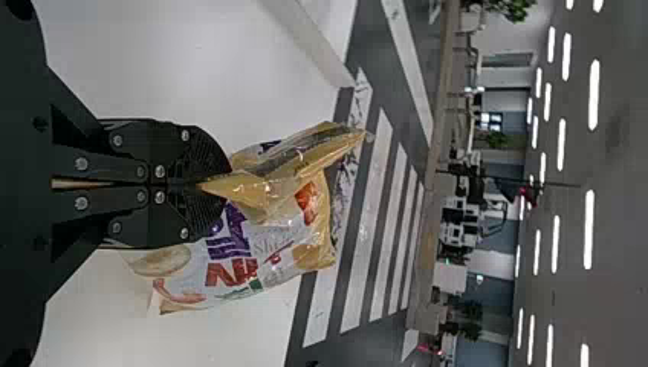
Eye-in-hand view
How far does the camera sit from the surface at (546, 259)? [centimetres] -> around 821.8 cm
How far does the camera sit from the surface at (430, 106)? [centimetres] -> around 613.5 cm
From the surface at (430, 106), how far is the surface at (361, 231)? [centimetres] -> around 375.9 cm
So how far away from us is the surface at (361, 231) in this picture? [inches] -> around 129.2 in
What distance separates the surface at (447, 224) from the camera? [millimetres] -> around 8781 mm
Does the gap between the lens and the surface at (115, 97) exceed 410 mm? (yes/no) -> no
